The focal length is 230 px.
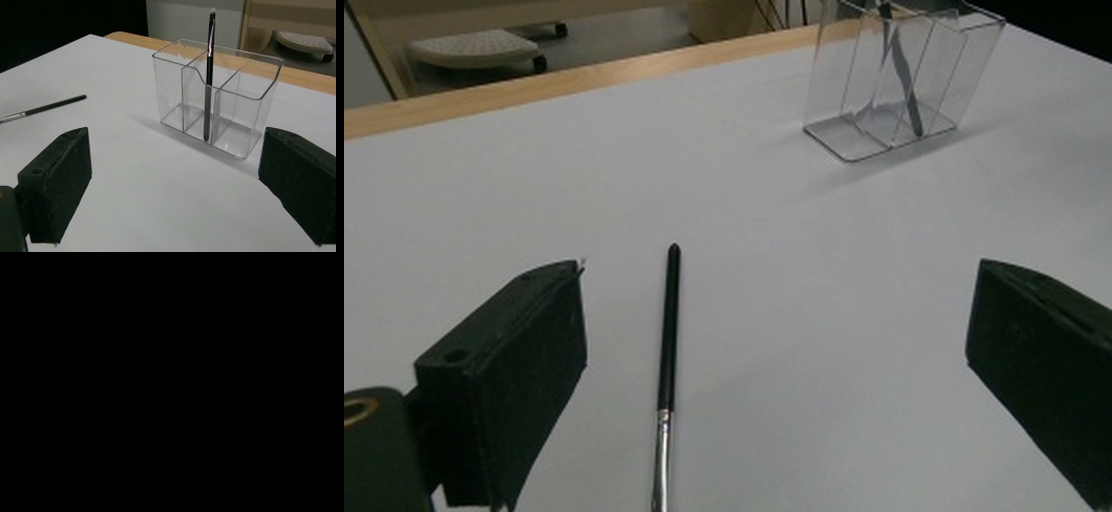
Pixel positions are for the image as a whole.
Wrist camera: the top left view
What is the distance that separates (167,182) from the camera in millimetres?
249

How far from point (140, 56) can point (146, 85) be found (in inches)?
4.99

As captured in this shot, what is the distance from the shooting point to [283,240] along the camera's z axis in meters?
0.199

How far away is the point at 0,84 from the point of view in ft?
1.443

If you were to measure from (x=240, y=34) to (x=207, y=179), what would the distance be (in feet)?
4.513

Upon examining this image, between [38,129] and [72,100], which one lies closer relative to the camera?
[38,129]

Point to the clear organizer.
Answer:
[218,95]

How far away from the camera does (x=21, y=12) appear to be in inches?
39.60

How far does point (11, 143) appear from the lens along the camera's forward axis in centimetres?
30.9

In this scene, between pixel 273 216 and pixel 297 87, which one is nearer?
pixel 273 216

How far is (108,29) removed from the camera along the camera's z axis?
146.5cm

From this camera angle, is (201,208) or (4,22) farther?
(4,22)

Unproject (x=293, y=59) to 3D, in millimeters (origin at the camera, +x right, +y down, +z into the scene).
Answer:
(890, -475, 1671)

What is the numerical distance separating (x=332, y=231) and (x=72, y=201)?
3.33 inches

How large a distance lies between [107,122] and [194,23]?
140.0cm

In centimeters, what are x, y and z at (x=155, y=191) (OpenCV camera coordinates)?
(-1.4, 7.0, 24.1)

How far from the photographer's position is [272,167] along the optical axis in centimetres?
9.6

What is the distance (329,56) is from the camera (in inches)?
62.56
